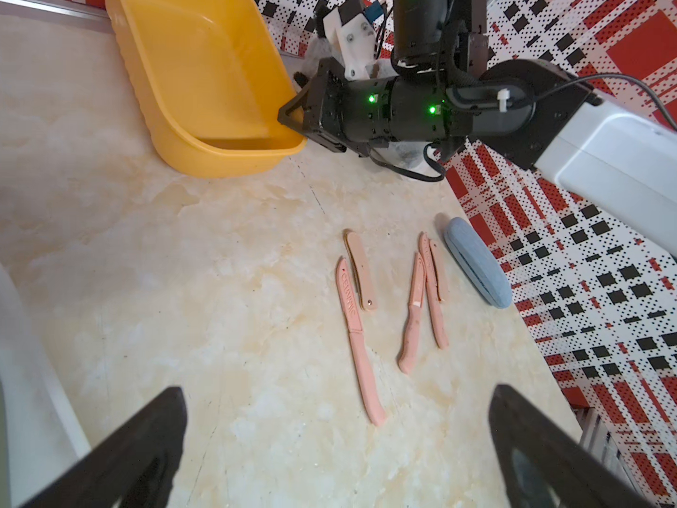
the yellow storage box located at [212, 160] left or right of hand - Left.
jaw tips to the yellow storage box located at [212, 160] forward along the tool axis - 22 cm.
